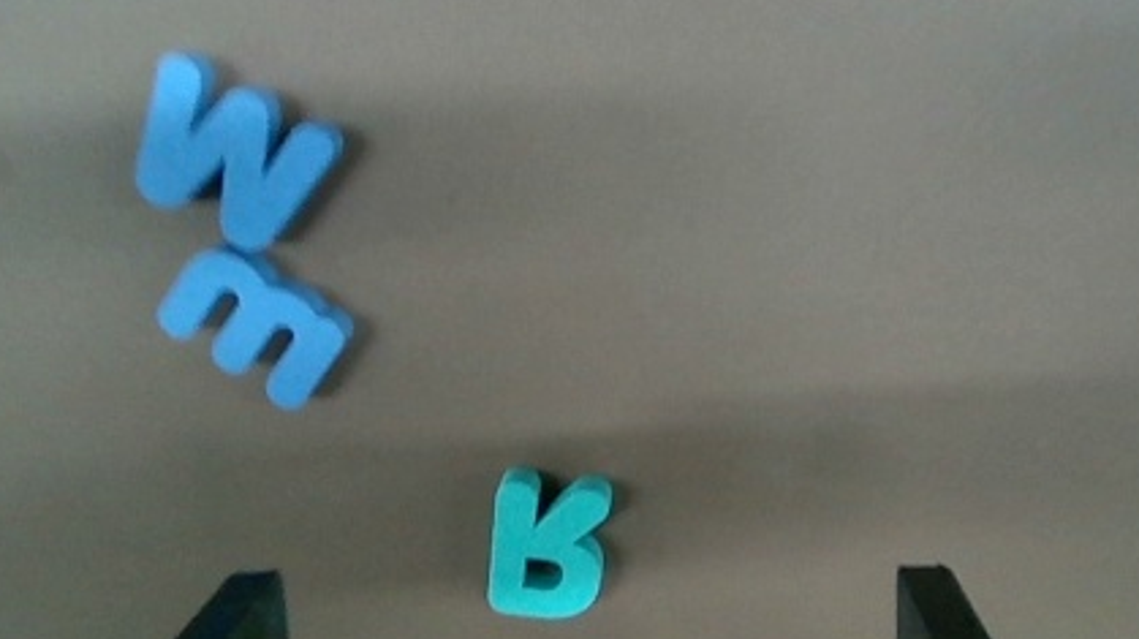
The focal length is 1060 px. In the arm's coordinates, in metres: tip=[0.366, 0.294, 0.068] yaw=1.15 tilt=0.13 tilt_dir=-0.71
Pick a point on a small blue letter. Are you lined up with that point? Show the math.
Small blue letter: at (545, 564)
Where the gripper would land: (623, 390)
Error right in the image: about -0.019 m
Error up in the image: about -0.043 m
Image right, in the arm's axes = (cos(yaw), sin(yaw)) = (cos(1.15), sin(1.15)) = (0.408, 0.913)
Image up, in the arm's axes = (-sin(yaw), cos(yaw)) = (-0.913, 0.408)
Move = error right * image right + error up * image up = -0.019 * (0.408, 0.913) + (-0.043) * (-0.913, 0.408) = (0.032, -0.035) m
Goal = tip + move = (0.366, 0.294) + (0.032, -0.035) = (0.398, 0.259) m
Length of the move = sqrt(0.032^2 + (-0.035)^2) = 0.047 m
Lined up (within 0.02 m)? 0.047 >= 0.02, so no
